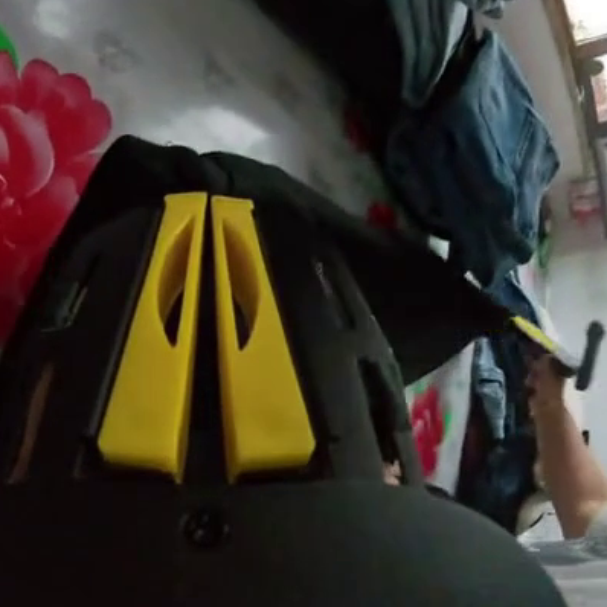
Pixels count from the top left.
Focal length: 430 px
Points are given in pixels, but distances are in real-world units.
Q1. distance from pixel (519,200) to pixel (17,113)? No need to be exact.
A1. Roughly 0.70 meters in a straight line.

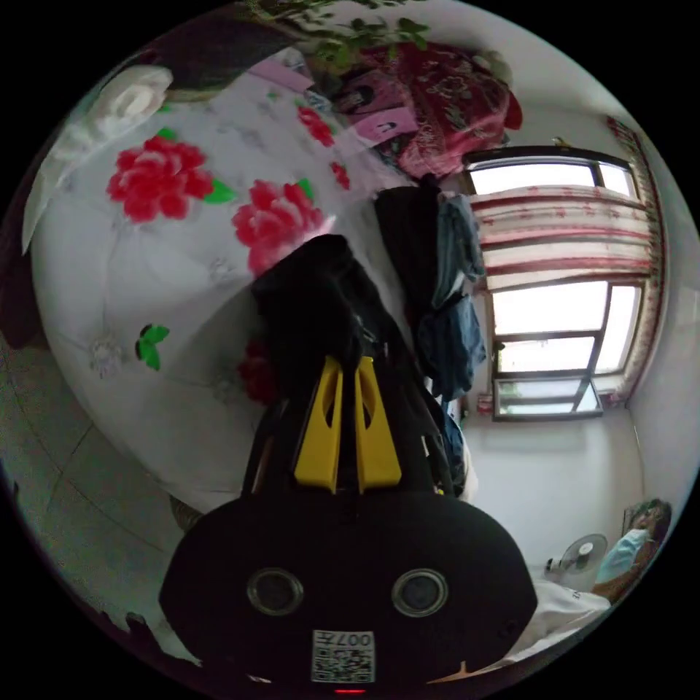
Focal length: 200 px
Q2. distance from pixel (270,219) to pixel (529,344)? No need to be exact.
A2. Roughly 3.01 meters in a straight line.

